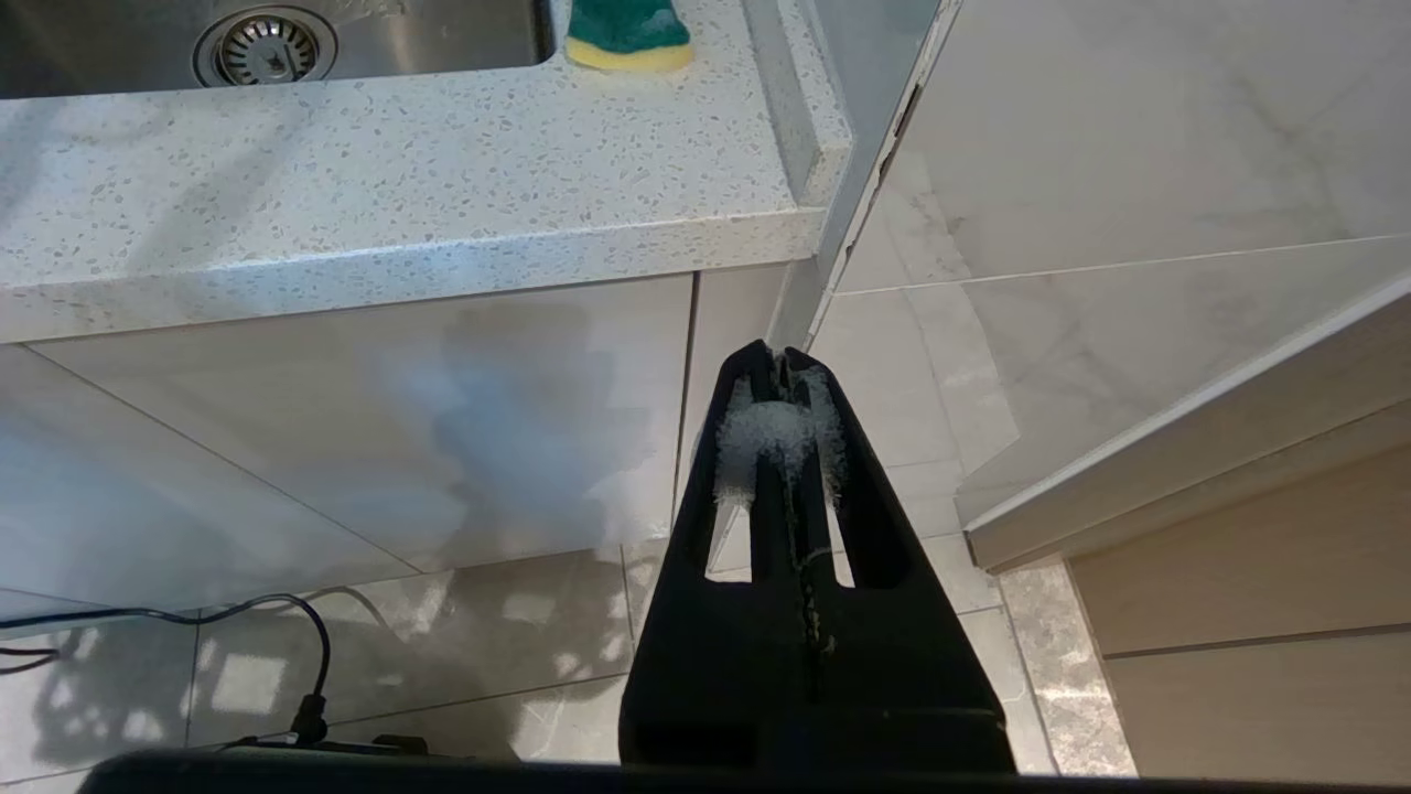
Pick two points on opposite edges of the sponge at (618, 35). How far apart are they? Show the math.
Physical size ≈ 5.4 cm
Edges: (568, 35), (689, 35)
Size in the image = 689 − 568 = 121 px
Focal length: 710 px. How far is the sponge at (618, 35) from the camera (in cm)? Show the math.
Depth = focal length × physical size / size in the image = 710 × 5.4 / 121 = 31.7 cm
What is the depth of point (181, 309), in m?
0.293
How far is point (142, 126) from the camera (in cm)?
30.0
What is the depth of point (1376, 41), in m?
0.234
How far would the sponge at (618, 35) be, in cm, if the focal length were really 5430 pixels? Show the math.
Depth = focal length × physical size / size in the image = 5430 × 5.4 / 121 = 242.3 cm
